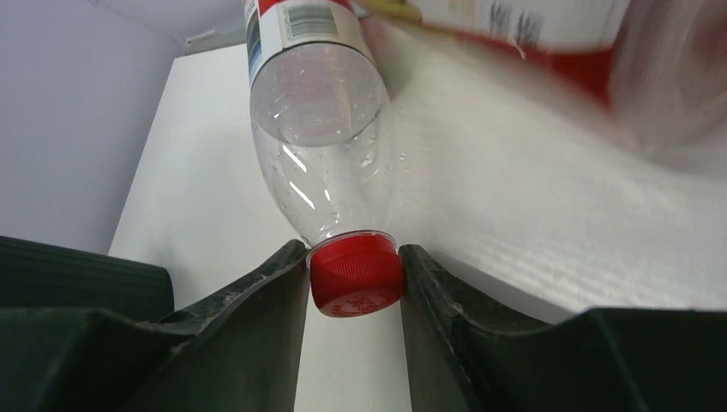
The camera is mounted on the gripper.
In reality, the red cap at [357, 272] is 1.1 inches wide.
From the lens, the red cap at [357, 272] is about 4.3 inches away.
